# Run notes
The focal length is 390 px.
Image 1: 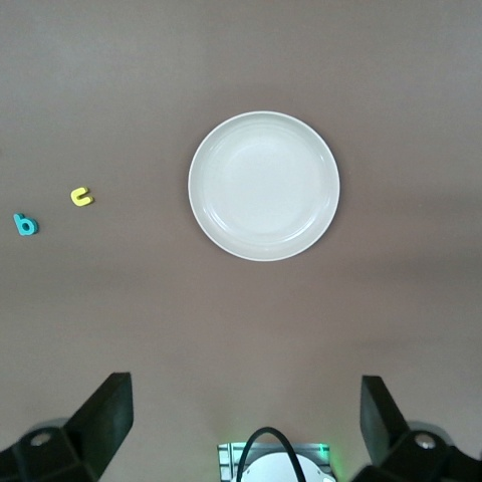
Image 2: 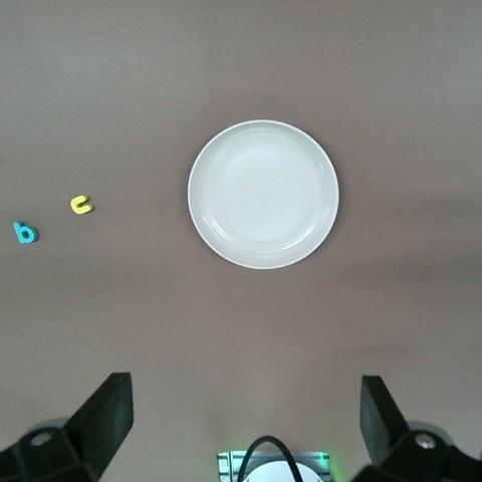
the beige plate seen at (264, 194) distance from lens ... 53.0 cm
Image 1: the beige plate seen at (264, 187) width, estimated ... 20.0 cm
